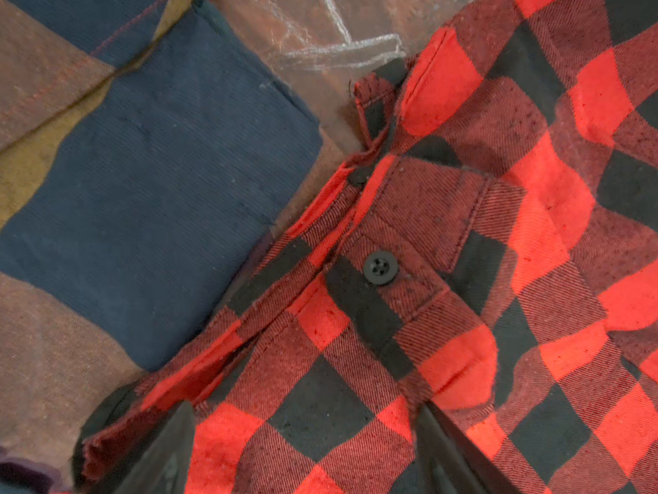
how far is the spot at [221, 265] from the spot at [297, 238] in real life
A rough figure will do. Approx. 1 inch.
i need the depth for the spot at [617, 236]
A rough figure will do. Approx. 6 inches.
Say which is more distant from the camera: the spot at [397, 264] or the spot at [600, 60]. The spot at [600, 60].
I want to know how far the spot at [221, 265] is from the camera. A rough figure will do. Approx. 4 inches.
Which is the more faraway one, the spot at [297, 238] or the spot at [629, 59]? The spot at [629, 59].
